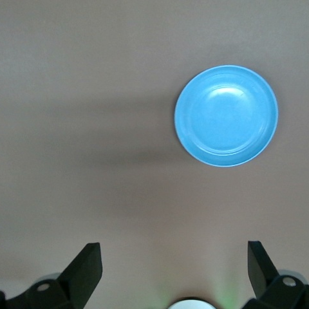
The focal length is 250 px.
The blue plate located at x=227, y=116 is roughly 19.8 centimetres across.
